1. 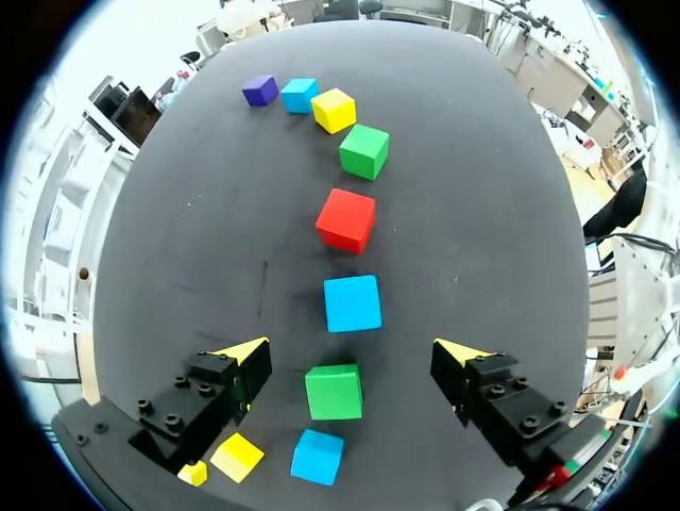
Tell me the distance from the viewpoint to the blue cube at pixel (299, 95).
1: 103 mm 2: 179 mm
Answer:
2
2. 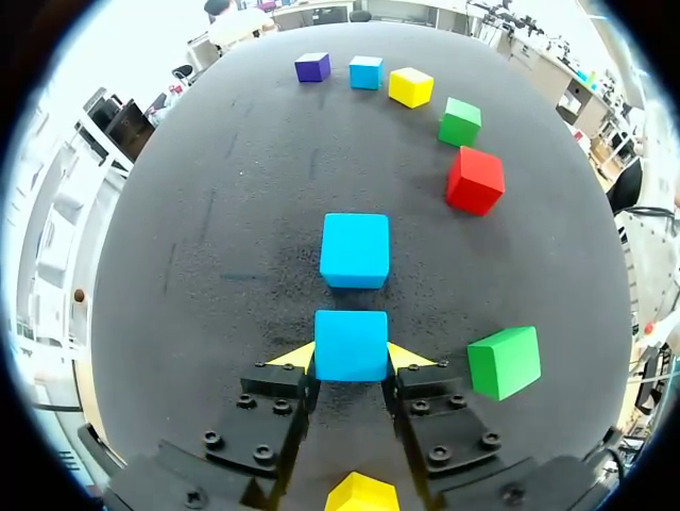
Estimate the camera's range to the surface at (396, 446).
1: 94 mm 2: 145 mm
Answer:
1
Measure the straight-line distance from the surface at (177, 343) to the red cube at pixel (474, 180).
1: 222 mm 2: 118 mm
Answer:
1
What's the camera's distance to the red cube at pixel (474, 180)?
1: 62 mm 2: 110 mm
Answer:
2
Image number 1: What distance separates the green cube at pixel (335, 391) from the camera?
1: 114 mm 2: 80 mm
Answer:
1
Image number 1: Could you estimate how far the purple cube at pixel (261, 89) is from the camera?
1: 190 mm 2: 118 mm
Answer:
1
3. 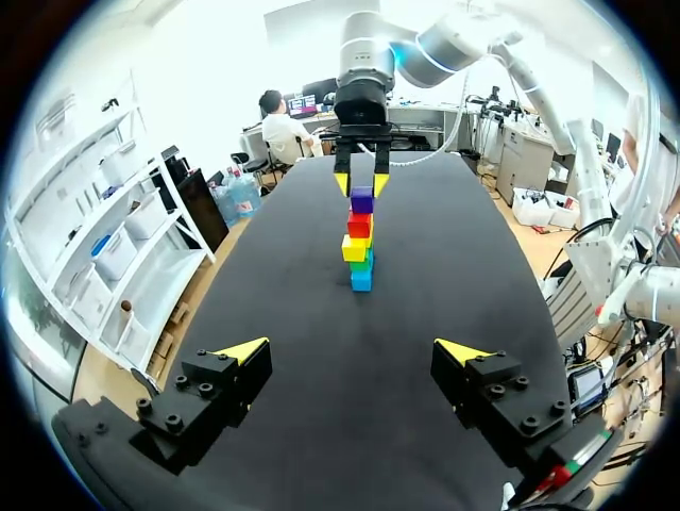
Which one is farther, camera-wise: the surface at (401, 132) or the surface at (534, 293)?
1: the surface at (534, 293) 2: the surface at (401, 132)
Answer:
2
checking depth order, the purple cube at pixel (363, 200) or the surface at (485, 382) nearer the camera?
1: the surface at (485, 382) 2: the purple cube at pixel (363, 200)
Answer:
1
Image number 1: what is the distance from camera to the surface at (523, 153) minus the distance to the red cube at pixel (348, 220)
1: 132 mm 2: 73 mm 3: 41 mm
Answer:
3
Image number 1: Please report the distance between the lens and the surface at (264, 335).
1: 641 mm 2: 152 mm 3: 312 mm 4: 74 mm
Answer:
2
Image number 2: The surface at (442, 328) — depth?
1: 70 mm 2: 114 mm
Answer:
2
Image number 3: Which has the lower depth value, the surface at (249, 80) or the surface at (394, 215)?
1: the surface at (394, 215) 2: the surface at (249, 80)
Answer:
1
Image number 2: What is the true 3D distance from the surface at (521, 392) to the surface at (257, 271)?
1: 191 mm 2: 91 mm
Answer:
1
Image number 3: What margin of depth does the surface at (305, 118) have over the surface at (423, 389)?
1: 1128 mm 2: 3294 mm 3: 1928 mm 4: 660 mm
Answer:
3
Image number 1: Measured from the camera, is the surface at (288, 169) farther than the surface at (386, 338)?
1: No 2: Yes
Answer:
2
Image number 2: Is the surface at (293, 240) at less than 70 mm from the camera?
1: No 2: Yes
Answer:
1
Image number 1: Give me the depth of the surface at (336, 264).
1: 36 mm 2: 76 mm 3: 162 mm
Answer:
3
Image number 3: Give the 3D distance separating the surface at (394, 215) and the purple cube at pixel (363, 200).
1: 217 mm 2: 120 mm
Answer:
1
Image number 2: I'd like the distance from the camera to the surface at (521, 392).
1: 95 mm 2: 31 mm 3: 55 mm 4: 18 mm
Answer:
1
